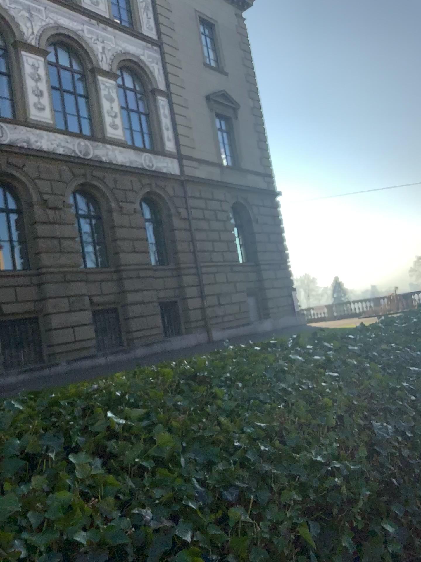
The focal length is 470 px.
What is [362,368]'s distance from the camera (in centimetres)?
226

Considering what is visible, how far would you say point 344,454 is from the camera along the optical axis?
5.14 feet

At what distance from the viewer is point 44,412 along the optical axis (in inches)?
51.1

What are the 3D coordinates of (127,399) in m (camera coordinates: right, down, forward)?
(-0.26, 0.40, 1.50)

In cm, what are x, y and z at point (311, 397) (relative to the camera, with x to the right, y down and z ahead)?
(39, 47, 181)

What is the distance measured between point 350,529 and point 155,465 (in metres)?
0.65

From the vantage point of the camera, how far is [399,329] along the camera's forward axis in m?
3.13

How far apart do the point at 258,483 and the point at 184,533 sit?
296mm

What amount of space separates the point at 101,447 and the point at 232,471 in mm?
344

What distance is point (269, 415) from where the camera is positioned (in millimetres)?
1559

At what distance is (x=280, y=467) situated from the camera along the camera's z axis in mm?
1316

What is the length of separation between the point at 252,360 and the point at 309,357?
0.32 m

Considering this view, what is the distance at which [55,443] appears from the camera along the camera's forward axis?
1160mm

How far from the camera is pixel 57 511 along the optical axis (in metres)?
0.92

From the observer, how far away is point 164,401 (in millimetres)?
1478

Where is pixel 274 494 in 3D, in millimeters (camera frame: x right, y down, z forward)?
(165, 559, 1202)
